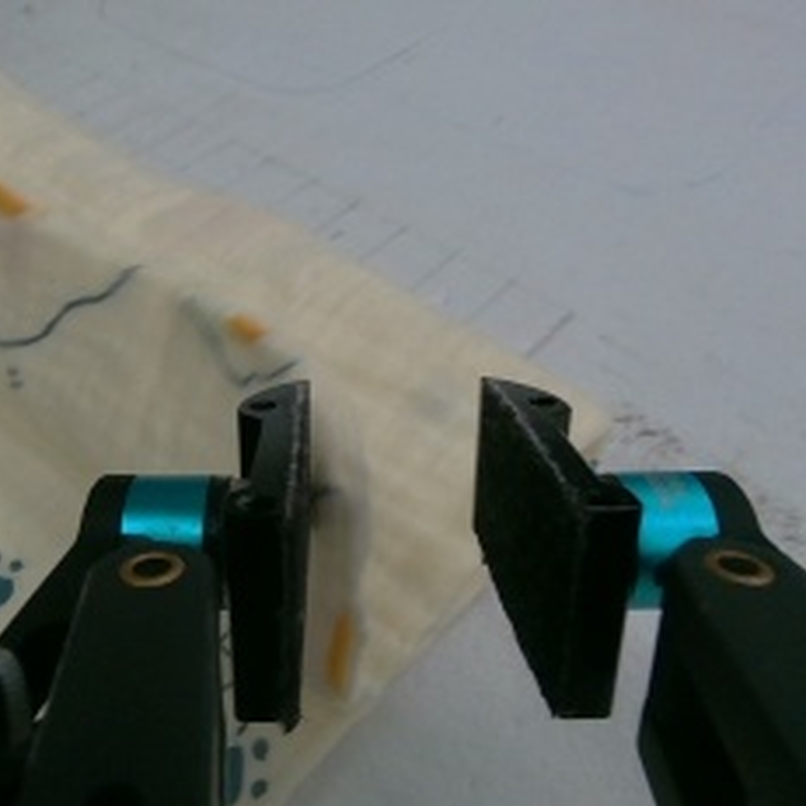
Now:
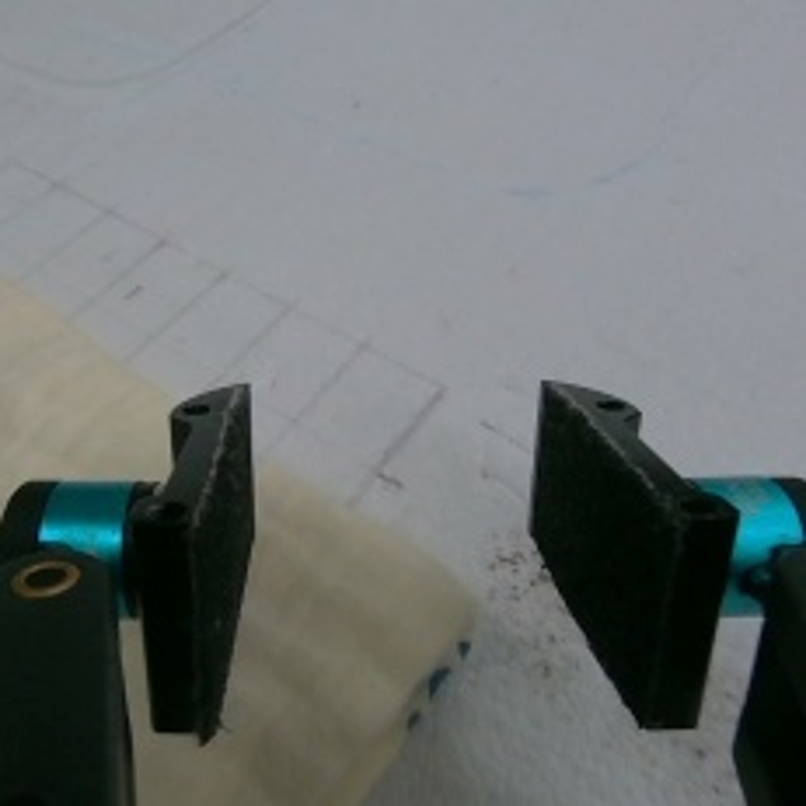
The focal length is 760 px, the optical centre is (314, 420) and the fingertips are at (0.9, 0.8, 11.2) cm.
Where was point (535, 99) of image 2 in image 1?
[638, 124]
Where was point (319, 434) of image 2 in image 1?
[479, 335]
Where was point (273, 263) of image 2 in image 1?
[440, 224]
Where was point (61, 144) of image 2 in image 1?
[269, 132]
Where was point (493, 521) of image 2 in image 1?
[610, 397]
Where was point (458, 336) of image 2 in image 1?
[580, 282]
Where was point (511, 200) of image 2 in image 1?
[618, 195]
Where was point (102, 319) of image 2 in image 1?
[314, 251]
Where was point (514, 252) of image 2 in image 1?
[621, 231]
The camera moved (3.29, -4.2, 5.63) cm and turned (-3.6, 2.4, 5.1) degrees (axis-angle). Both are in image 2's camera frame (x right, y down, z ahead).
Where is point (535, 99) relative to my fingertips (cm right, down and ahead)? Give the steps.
Same point in image 1: (638, 124)
Lens distortion: small
Corrected for the turn = (638, 124) rotated by (3.6, -2.4, -5.1) degrees = (580, 46)
Parallax in y = 46 − 99 = -53 px
Pixels from centre = 46 − 420 = -374 px
Depth = (focal length × move down − pixels from centre × move ahead) / parallax = (760 × (-4.2) − (-374) × 5.63) / (-53) = (-3192 − (-2105.62)) / (-53) = -1086.38 / (-53) = 20.5 cm
Right of the camera = (x − centre x) × depth / focal length = (535 − 314) × 20.5 / 760 = 6.0 cm
Down from the camera = (y − centre y) × depth / focal length = (99 − 420) × 20.5 / 760 = -8.7 cm
Offset = (right, down, depth) − fingertips = (6.0, -8.7, 20.5) − (0.9, 0.8, 11.2) = (5.1, -9.5, 9.3) cm
Would closing now pinch that exact spot? no
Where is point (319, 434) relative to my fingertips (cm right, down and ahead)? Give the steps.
Same point in image 1: (479, 335)
Lens distortion: small
Corrected for the turn = (479, 335) rotated by (3.6, -2.4, -5.1) degrees = (437, 274)
Parallax in y = 274 − 434 = -160 px
Pixels from centre = 274 − 420 = -146 px
Depth = (focal length × move down − pixels from centre × move ahead) / parallax = (760 × (-4.2) − (-146) × 5.63) / (-160) = (-3192 − (-821.98)) / (-160) = -2370.02 / (-160) = 14.8 cm
Right of the camera = (x − centre x) × depth / focal length = (319 − 314) × 14.8 / 760 = 0.1 cm
Down from the camera = (y − centre y) × depth / focal length = (434 − 420) × 14.8 / 760 = 0.3 cm
Offset = (right, down, depth) − fingertips = (0.1, 0.3, 14.8) − (0.9, 0.8, 11.2) = (-0.8, -0.5, 3.6) cm
Would closing now pinch that exact spot? no
